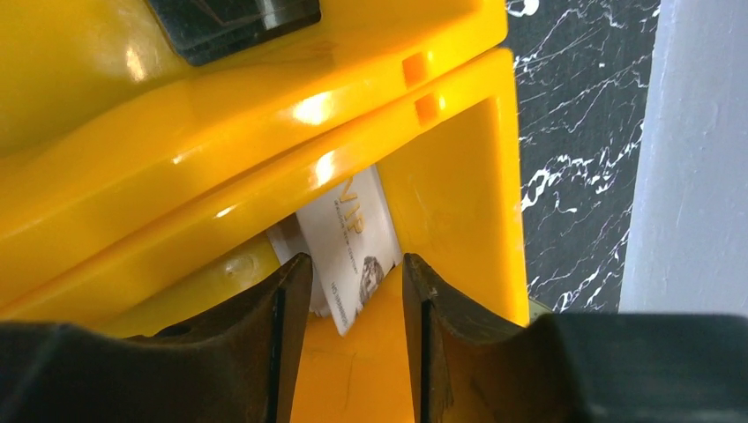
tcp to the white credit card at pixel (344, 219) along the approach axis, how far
2.4 cm
